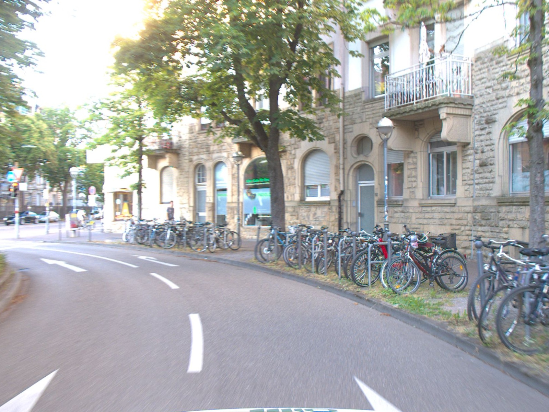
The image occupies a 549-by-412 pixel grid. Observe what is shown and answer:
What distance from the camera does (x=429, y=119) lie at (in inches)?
683

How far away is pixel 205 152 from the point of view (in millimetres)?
28705

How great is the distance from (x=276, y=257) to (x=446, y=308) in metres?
7.67

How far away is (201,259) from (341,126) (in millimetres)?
7131

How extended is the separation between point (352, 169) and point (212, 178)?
385 inches

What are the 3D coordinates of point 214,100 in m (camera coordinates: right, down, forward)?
(-2.24, -3.75, 20.65)

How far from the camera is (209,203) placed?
28513mm

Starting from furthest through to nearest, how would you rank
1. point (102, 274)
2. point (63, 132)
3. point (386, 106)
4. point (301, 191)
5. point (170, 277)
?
point (63, 132) > point (301, 191) > point (386, 106) > point (102, 274) > point (170, 277)

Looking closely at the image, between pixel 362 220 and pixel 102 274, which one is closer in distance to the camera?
pixel 102 274

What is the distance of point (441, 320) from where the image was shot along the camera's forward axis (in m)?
7.62

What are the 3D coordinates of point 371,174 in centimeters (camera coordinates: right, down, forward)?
(353, -108, 2029)

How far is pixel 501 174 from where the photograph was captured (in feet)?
47.8

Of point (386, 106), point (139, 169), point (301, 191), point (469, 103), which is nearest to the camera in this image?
point (469, 103)

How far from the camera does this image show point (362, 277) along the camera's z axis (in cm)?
1099

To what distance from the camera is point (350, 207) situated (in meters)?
20.9

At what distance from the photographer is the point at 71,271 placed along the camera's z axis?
15.1 metres

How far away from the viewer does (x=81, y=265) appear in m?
16.7

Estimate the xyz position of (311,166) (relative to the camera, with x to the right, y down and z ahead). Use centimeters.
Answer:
(156, -158, 2319)

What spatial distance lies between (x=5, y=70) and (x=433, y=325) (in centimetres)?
1104

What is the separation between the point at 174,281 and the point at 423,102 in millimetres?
9566

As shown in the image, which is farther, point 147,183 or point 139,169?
point 147,183

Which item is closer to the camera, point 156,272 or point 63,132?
point 156,272

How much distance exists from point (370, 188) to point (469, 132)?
514cm
